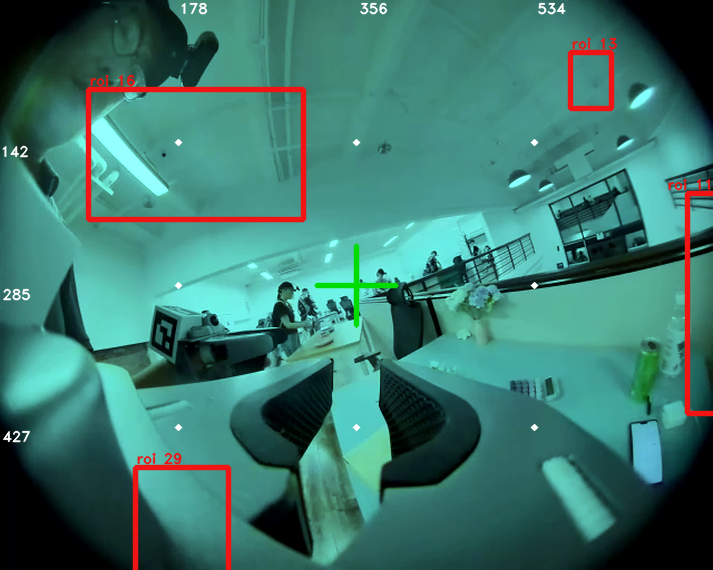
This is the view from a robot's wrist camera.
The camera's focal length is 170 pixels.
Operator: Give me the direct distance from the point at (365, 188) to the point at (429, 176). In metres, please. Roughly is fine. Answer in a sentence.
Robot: Going straight from the point at (365, 188) to the point at (429, 176) covers 1.6 m.
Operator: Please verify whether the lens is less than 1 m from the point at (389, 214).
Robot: no
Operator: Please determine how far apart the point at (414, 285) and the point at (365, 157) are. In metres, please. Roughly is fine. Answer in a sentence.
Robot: A straight line from the point at (414, 285) to the point at (365, 157) would be 2.7 m long.
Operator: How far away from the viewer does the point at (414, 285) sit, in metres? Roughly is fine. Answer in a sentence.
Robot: The distance between the lens and the point at (414, 285) is 3.1 m.
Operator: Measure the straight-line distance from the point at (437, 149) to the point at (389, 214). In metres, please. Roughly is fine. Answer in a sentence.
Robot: The estimated distance from the point at (389, 214) to the point at (437, 149) is 2.0 m.
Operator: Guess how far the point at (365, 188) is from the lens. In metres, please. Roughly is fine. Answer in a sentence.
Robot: The camera depth at the point at (365, 188) is 2.9 m.
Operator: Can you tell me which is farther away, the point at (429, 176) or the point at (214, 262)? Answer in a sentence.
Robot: When the point at (429, 176) and the point at (214, 262) are compared by camera distance, the farther is the point at (429, 176).
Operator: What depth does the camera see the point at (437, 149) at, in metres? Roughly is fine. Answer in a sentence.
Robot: The point at (437, 149) lies at roughly 2.9 m from the camera.
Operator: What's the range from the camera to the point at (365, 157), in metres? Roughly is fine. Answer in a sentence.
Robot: The z-distance from the camera to the point at (365, 157) is 2.8 m.
